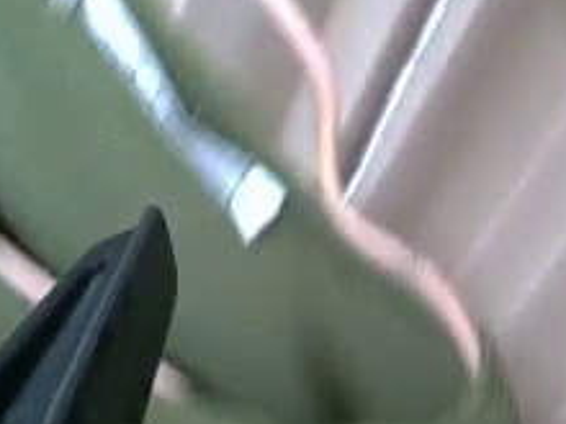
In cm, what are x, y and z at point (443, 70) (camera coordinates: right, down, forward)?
(12.1, -10.5, 61.9)

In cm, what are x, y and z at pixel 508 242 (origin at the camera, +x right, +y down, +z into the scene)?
(18.0, 2.4, 65.0)

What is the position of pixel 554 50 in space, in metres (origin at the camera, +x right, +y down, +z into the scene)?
(0.181, -0.108, 0.544)

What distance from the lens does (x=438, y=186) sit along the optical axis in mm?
675

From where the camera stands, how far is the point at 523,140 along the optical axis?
1.956 feet

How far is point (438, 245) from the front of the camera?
27.90 inches

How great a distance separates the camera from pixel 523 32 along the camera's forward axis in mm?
554

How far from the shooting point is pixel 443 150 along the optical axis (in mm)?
655

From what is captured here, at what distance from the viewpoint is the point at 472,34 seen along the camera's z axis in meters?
0.59

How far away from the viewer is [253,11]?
717 mm

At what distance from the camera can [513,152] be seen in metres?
0.61

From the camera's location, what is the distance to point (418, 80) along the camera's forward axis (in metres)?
0.64
